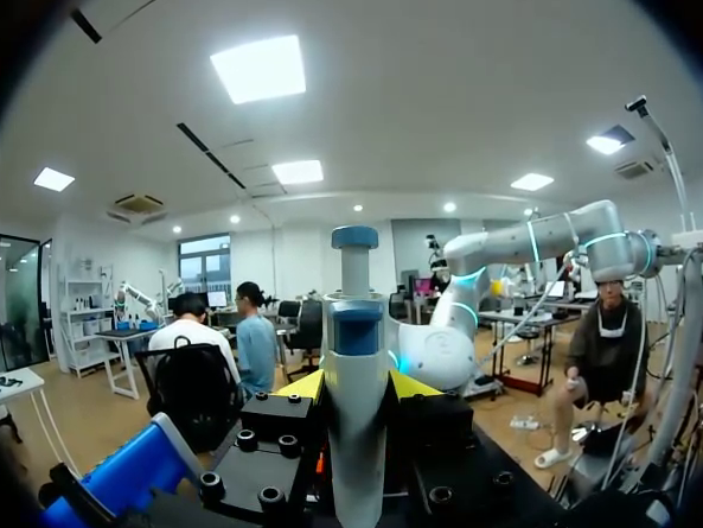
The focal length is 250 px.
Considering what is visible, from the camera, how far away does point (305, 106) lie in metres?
1.832

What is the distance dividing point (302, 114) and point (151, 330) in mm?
2884

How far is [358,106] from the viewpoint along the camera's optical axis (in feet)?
6.230

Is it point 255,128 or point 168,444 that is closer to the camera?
point 168,444

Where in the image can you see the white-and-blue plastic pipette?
(356,326)

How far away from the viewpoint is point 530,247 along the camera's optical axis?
48.5cm

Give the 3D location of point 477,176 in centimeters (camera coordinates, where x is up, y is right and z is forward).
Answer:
(138.2, 193.0, 338.7)

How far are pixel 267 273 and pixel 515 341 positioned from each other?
5.019 meters

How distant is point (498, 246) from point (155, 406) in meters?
1.480

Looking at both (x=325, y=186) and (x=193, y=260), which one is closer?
(x=325, y=186)

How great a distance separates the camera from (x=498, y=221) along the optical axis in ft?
18.589

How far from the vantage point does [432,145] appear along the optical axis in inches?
102.06

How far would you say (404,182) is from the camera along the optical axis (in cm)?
373.3

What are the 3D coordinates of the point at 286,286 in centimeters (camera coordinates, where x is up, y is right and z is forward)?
(-46.4, -136.2, 513.2)

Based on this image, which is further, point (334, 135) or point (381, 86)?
point (334, 135)

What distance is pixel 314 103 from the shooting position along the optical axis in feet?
5.953

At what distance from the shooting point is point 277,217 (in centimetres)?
475.9

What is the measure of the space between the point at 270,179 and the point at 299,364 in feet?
8.530
